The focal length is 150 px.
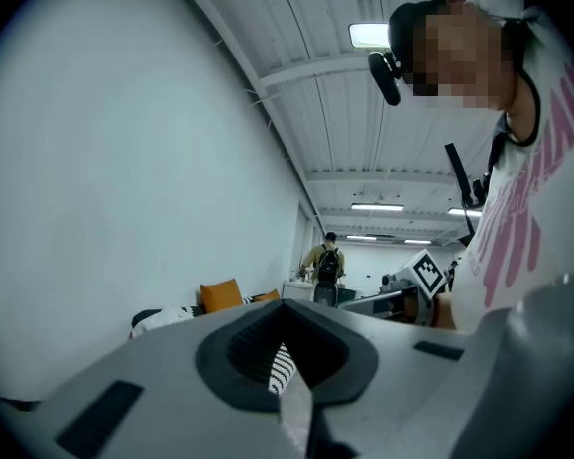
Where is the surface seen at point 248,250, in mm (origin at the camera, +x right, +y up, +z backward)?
(-384, -209, -1437)

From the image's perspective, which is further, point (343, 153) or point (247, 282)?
point (343, 153)

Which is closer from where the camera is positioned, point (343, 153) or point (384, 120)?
point (384, 120)

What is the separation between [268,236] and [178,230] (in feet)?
3.684

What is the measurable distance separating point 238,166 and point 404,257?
20.012ft

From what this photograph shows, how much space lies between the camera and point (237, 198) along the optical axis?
1.246 metres

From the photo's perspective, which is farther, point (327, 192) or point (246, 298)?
point (327, 192)

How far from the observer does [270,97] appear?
120.4 centimetres

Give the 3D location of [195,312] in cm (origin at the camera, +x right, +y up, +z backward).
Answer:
(-58.7, -54.7, -79.3)

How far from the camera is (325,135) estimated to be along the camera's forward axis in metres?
1.806

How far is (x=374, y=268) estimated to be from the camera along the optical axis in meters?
5.029

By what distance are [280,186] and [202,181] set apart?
4.179ft

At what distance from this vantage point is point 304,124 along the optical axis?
1686 mm

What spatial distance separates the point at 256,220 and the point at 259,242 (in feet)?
0.828

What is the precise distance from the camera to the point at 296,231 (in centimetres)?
348.5

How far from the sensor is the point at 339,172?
2.483m

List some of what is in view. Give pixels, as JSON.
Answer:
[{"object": "person", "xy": [328, 267]}]

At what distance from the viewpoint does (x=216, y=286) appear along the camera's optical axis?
0.953 m
